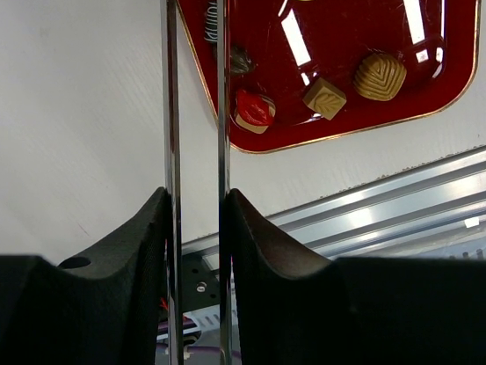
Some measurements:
(1) Would you need to slide right to line up with the tan square at column 322, row 98?
Solution: Yes
(2) Left or right: which way must the jaws travel to line up with the red tray at column 402, row 0?
Solution: Right
(3) How deep is the red tray at column 402, row 0 relative to the fingertips, in the gripper's pointing direction? Roughly is fine.
Solution: 0.13 metres
